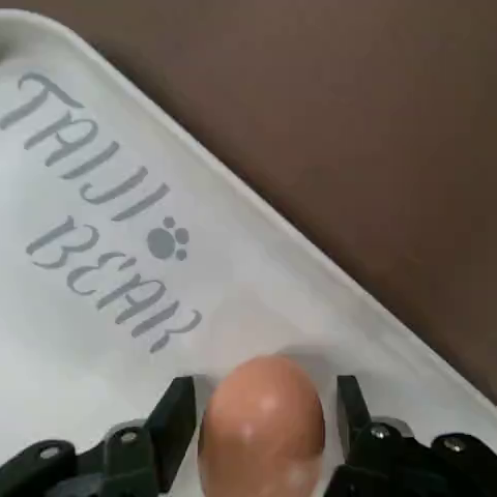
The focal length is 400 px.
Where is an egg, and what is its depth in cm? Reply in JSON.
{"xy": [262, 418], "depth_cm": 12.5}
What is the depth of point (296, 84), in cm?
15.5
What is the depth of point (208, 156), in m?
0.142
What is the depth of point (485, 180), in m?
0.166
